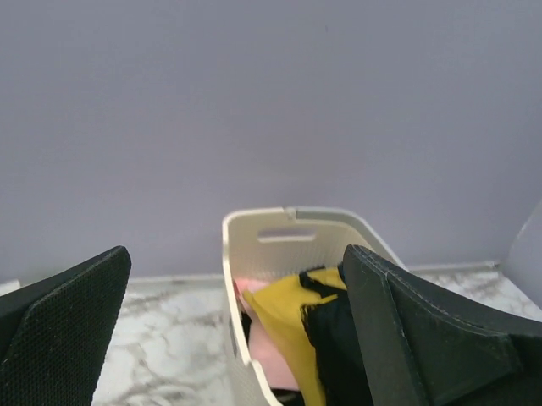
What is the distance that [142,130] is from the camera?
0.563 meters

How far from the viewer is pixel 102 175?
1.929ft

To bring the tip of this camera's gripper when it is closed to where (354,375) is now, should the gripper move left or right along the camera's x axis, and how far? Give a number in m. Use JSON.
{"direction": "right", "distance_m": 0.105}

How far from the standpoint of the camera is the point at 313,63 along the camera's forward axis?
1.870 ft

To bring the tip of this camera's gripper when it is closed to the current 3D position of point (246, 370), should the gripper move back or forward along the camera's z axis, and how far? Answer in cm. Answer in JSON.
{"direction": "forward", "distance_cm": 26.3}

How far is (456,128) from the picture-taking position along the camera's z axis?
0.706 meters

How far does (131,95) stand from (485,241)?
86.8 cm

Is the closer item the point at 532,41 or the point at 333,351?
the point at 333,351

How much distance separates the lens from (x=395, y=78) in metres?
0.617

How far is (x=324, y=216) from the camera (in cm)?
68.0

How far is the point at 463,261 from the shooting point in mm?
944

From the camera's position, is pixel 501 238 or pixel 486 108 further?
pixel 501 238

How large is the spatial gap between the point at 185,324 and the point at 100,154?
1.067 ft

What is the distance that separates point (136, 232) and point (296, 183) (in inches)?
12.18

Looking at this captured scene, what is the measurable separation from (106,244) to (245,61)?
1.347 feet

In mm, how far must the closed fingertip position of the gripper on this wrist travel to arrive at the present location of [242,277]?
537

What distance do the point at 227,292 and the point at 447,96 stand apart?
1.670ft

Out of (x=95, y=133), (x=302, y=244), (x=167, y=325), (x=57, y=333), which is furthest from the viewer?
(x=302, y=244)

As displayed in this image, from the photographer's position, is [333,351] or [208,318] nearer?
[333,351]

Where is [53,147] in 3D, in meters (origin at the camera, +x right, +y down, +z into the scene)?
(-0.333, -0.085, 0.544)

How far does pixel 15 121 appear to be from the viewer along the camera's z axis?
0.511 metres

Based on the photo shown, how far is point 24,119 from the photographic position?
512mm

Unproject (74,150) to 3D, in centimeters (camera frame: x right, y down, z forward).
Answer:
(-30.5, -8.2, 55.4)

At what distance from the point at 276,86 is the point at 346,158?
196 millimetres

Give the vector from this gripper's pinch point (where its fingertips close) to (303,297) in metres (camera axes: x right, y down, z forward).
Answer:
(0.063, 0.123, 0.411)

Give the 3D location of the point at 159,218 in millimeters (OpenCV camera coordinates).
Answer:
(-204, 29, 660)

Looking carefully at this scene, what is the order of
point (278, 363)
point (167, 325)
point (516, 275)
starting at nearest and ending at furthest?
1. point (278, 363)
2. point (167, 325)
3. point (516, 275)
